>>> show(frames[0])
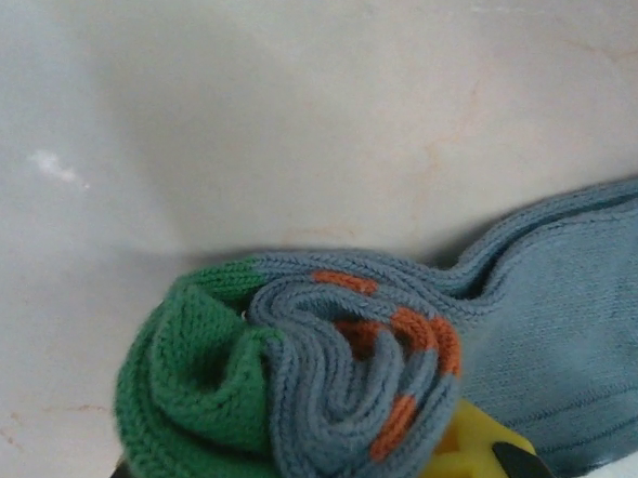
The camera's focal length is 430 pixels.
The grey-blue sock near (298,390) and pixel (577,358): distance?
It's about 2.7 inches.
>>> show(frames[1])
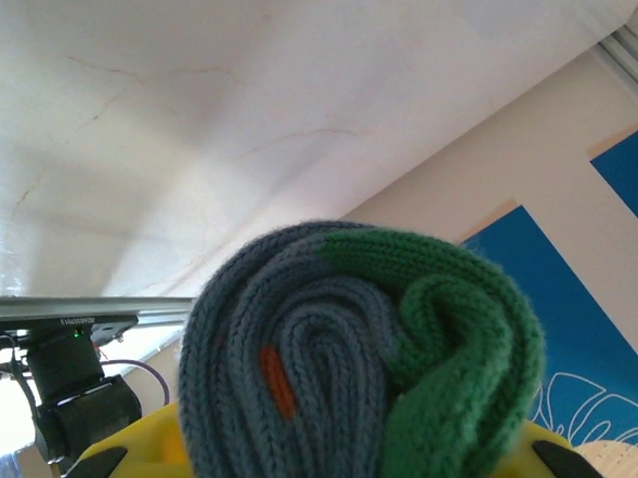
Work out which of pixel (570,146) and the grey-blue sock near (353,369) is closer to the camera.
The grey-blue sock near (353,369) sits closer.
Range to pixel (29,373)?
17.7 inches.
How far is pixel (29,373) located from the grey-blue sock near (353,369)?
The distance is about 20.2 inches.
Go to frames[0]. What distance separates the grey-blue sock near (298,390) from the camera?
2.3 inches from the camera.
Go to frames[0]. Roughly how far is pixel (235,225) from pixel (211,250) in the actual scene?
~0.2 inches
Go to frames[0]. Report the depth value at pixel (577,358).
3.7 inches, roughly.
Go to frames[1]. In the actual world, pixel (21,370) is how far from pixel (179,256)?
That's roughly 8.0 inches.
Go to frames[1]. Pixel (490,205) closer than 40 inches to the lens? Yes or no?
yes
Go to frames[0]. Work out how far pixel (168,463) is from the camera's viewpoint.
Roughly 2.1 inches.
